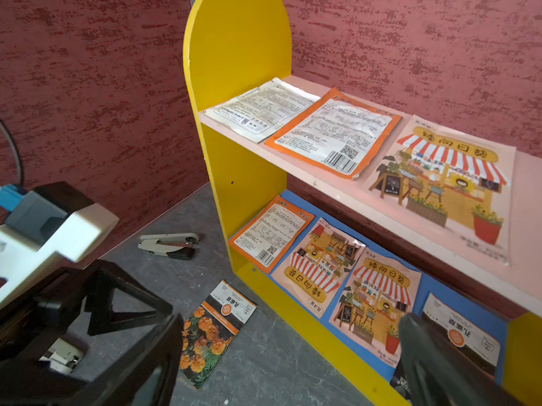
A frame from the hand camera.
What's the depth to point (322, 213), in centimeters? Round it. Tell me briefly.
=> From where the picture was taken, point (322, 213) is about 54 centimeters away.
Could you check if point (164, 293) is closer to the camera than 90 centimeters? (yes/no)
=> Yes.
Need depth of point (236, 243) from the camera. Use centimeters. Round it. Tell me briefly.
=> Seen from the camera, point (236, 243) lies at a depth of 48 centimeters.
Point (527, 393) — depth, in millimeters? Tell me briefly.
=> In camera coordinates, point (527, 393) has a depth of 269 millimeters.
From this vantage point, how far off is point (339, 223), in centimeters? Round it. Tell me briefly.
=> The distance between the lens and point (339, 223) is 52 centimeters.
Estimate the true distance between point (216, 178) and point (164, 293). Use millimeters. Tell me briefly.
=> The Euclidean distance from point (216, 178) to point (164, 293) measures 345 millimeters.
